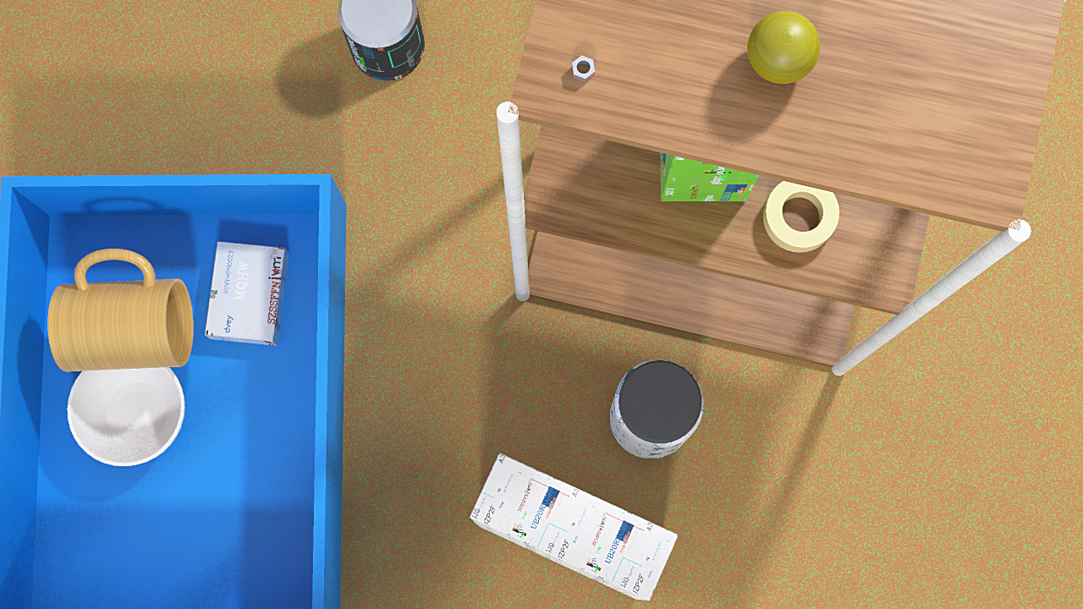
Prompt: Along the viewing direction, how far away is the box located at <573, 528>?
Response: 1.36 meters

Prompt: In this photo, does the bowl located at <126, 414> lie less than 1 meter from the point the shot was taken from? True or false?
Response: false

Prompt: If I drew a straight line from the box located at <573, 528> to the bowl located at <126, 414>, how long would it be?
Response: 0.48 meters

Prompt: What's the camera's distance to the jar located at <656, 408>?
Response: 1.44 meters

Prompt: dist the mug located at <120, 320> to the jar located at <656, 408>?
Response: 0.48 meters

